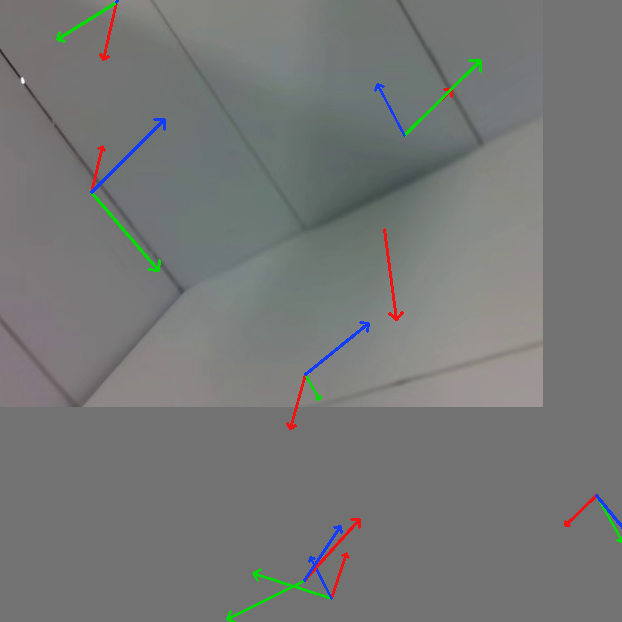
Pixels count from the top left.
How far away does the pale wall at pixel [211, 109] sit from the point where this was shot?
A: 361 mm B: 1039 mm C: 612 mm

B

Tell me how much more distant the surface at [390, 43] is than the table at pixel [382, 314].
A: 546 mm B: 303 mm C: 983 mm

B

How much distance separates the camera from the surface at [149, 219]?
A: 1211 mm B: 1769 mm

A

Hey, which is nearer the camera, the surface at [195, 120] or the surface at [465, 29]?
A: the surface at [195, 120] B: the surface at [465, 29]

B

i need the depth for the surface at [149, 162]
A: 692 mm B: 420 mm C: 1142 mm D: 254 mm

C

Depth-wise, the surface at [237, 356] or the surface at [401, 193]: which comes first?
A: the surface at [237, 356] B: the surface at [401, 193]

A

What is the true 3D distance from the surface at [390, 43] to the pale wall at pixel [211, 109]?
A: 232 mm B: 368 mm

B

